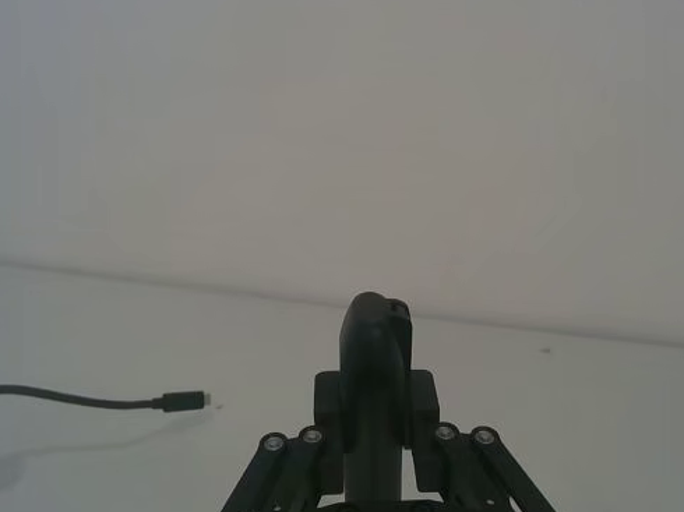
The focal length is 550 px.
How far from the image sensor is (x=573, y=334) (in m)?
0.489

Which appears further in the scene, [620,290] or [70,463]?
[620,290]

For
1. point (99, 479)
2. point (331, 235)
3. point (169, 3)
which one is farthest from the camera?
point (331, 235)

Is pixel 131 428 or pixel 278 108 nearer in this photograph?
pixel 131 428

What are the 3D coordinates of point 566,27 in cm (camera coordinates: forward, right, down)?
(38.5, 15.6, -16.0)

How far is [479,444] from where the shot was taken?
138mm

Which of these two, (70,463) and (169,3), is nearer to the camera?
(70,463)

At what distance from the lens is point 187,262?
539mm

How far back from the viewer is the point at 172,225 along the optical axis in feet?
1.713

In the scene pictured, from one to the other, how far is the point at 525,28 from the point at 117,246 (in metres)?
0.413

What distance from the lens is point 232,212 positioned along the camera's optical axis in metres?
0.504

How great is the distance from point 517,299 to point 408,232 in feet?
0.376

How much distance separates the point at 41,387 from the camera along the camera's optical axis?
0.406 m

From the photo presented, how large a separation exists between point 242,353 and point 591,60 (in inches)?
13.50

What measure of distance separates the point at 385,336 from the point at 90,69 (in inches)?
16.93

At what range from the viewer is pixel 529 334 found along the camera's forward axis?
0.480 metres

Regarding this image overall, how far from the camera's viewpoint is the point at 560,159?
0.426 m

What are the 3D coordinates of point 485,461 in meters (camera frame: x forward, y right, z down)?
(0.134, 0.035, 0.051)

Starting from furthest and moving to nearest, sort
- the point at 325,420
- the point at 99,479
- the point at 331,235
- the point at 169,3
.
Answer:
the point at 331,235
the point at 169,3
the point at 99,479
the point at 325,420

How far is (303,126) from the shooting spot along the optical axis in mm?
454

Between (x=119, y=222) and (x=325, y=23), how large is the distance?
27.4 cm

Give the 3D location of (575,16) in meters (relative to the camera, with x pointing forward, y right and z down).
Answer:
(0.381, 0.161, -0.166)

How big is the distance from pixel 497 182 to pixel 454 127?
5.7cm
